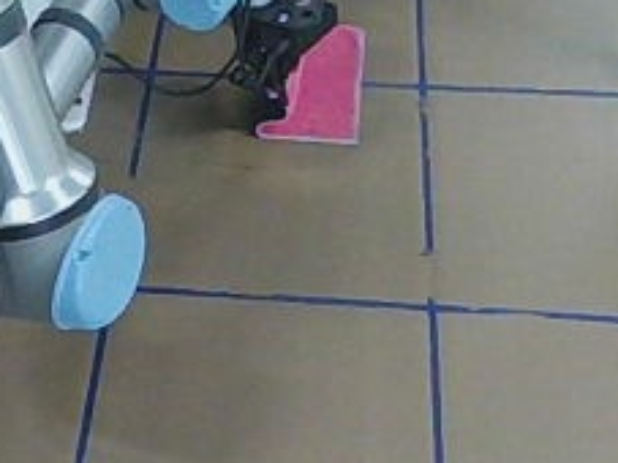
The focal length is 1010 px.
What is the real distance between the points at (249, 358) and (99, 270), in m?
0.39
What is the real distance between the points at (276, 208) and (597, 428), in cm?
48.8
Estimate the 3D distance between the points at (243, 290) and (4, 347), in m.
0.30
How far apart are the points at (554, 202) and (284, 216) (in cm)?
36.0
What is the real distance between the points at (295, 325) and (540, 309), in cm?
30.4
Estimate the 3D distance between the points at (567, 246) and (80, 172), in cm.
72.4
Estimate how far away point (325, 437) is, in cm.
113.2
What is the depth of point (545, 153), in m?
1.39
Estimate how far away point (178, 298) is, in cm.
124.1
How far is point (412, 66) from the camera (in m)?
1.49
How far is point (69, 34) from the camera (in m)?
1.04
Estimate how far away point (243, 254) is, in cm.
128.0
